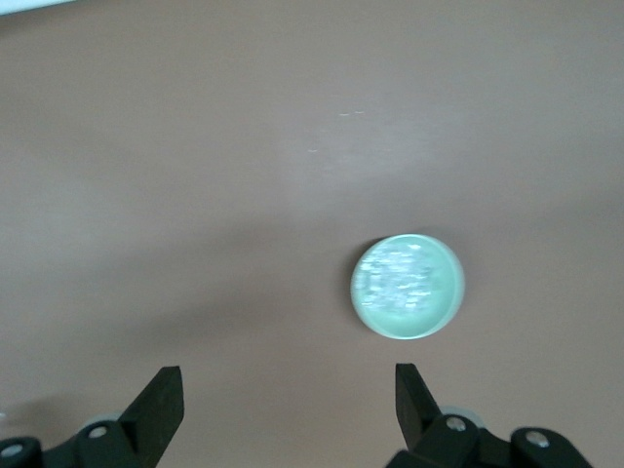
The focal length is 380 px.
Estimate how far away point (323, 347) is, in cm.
53.3
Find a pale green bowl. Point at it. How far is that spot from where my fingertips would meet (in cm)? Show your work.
Where the fingertips would meet: pixel (289, 372), depth ≈ 16.4 cm
Pale green bowl: pixel (408, 278), depth ≈ 50.1 cm
Ahead = object depth − fingertip depth = 50.1 − 16.4 = 33.7 cm
Right of the fingertips ≈ 13.5 cm
Down from the fingertips ≈ -0.3 cm
Straight-line distance = √(ahead² + right² + down²) = √(33.7² + 13.5² + (-0.3)²) = 36.3 cm
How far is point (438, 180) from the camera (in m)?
0.51
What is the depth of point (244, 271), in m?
0.52
